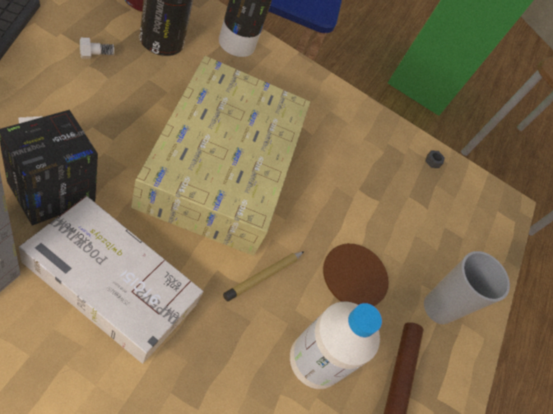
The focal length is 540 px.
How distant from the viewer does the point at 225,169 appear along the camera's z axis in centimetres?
65.2

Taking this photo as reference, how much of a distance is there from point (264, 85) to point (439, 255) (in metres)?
0.348

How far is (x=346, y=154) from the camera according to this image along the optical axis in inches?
32.08

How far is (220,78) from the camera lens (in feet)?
2.395

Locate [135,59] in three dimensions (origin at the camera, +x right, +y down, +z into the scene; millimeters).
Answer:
(-204, -214, 787)

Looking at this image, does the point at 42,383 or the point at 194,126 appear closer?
the point at 42,383

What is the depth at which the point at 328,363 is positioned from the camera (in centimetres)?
54.4

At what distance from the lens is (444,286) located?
66.1 centimetres

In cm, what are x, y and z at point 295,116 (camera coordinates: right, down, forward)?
(2.6, -12.4, 73.5)

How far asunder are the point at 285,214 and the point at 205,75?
21.5cm

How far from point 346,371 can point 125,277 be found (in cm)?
25.0

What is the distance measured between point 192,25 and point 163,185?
1.183ft

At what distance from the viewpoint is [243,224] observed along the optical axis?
2.045 ft

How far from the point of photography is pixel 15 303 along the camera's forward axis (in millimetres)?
562

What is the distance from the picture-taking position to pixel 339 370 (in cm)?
54.7

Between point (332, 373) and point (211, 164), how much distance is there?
0.278m

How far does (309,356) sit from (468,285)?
20.5 cm

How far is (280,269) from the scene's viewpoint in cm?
66.5

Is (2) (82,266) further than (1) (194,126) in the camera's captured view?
No

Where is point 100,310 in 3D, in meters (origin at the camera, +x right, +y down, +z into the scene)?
(-0.176, 0.103, 0.545)
